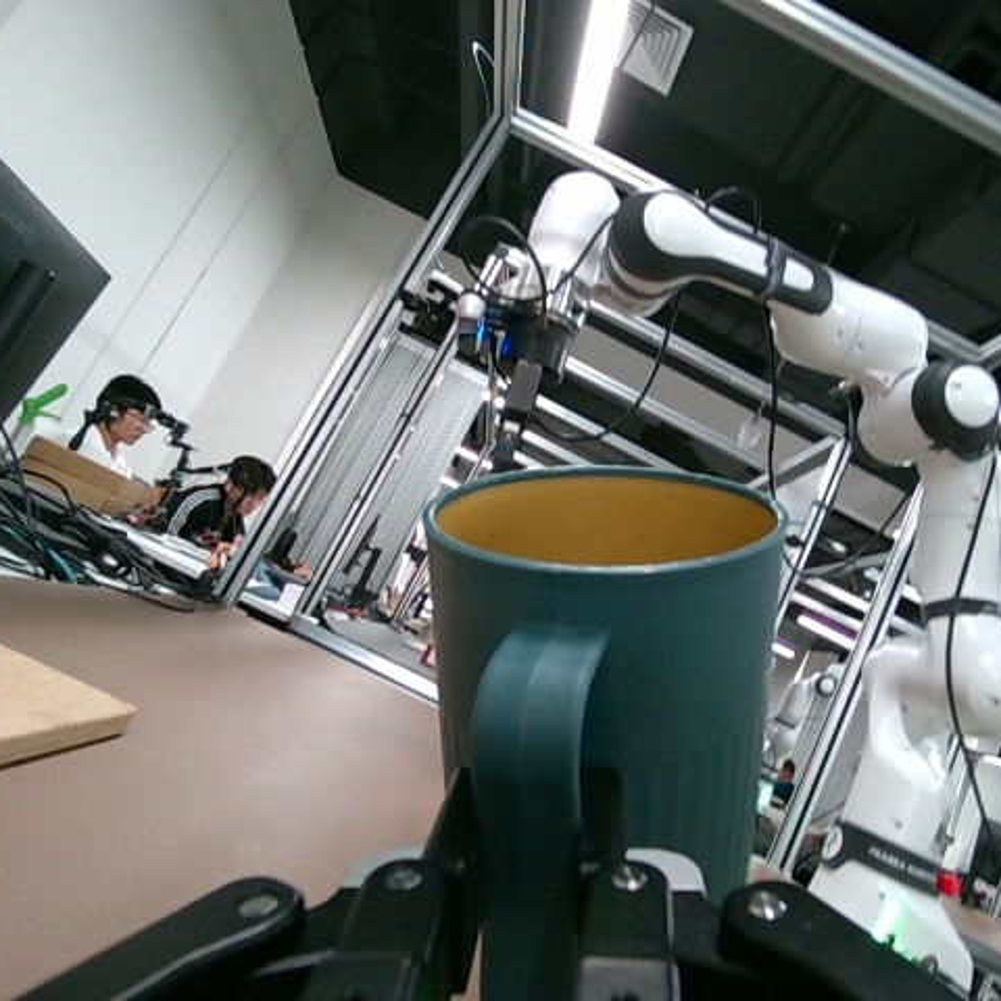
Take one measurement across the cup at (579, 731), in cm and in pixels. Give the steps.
Actual size ≈ 6.5 cm
Opposite edges: (443, 741), (761, 718)
Size in the image = √((761 − 443)² + (741 − 718)²) = 319 px
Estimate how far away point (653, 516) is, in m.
0.206
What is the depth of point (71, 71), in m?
2.765
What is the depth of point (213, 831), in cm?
43.8
